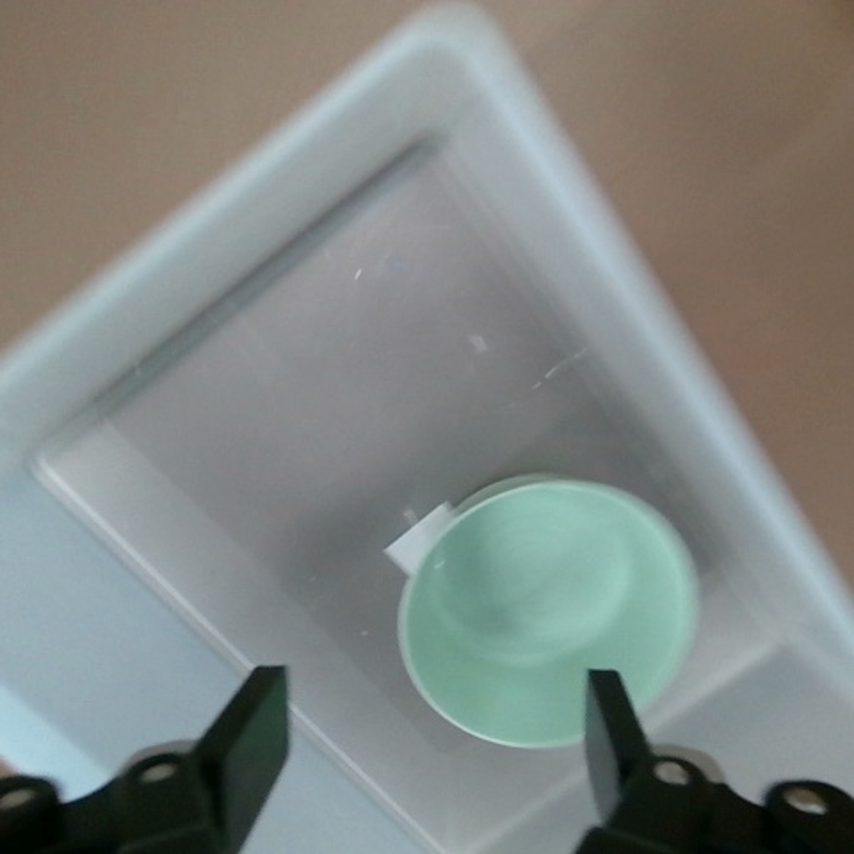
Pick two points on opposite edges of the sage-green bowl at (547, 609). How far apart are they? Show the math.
Actual span ≈ 12.5 cm
Edge pixels: (414, 679), (682, 539)
Span in pixels = sqrt((682 - 414)^2 + (679 - 539)^2) = 302 px
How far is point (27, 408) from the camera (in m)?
0.225
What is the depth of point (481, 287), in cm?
27.8
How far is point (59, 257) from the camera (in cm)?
26.3
